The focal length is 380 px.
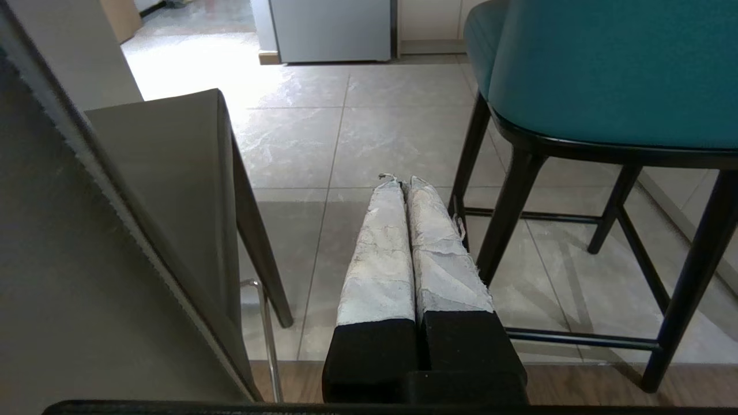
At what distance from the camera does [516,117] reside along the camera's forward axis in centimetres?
43.3

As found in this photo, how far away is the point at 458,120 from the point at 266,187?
2.780ft

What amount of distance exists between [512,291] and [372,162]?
678 millimetres

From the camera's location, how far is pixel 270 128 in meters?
1.58

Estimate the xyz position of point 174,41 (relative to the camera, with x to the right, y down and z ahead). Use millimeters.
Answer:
(-1310, -1159, 2509)

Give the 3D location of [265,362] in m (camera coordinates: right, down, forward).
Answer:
(-0.224, 0.324, 0.812)

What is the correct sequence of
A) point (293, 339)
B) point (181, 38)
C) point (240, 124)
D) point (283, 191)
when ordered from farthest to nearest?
point (181, 38)
point (240, 124)
point (283, 191)
point (293, 339)

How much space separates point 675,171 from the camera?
3.276 ft

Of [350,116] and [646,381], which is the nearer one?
[646,381]

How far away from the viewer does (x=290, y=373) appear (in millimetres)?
795

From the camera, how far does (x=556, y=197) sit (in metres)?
1.20

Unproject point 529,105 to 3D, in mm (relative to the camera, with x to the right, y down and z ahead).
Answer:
(176, -118, 408)

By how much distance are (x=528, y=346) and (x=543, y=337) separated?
0.15 metres

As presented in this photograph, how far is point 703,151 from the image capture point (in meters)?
0.40

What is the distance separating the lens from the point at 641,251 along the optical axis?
74.9cm

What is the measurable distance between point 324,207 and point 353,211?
9.7cm

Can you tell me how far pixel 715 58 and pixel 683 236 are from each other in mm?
955

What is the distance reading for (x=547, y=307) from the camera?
0.89 meters

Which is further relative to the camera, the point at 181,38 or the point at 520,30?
the point at 181,38

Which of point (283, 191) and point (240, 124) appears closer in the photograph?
point (283, 191)

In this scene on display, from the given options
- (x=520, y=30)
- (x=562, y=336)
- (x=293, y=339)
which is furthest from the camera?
(x=293, y=339)

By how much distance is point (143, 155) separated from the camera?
1.165 feet

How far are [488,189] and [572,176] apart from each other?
0.31 metres
